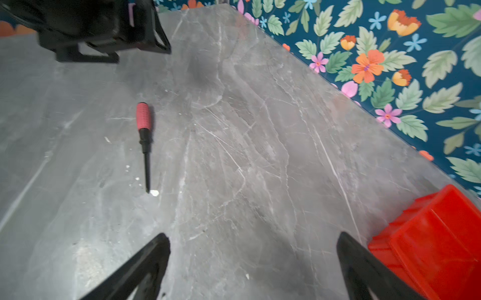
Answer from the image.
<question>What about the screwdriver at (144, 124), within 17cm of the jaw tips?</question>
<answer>No</answer>
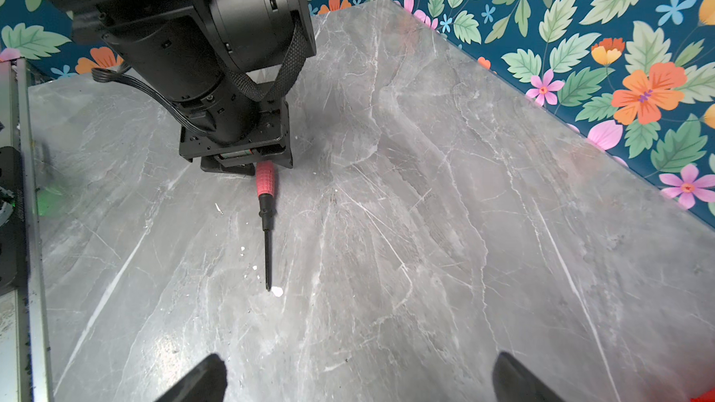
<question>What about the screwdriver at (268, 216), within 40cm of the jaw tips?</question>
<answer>Yes</answer>
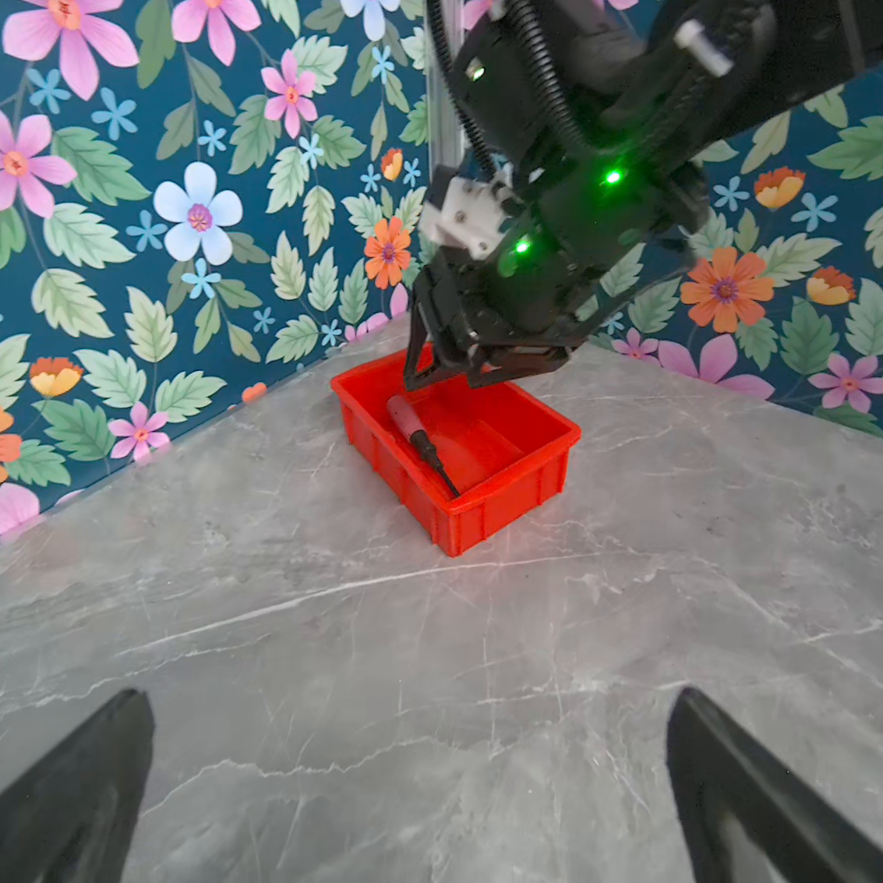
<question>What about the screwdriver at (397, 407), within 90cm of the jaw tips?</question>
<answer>Yes</answer>
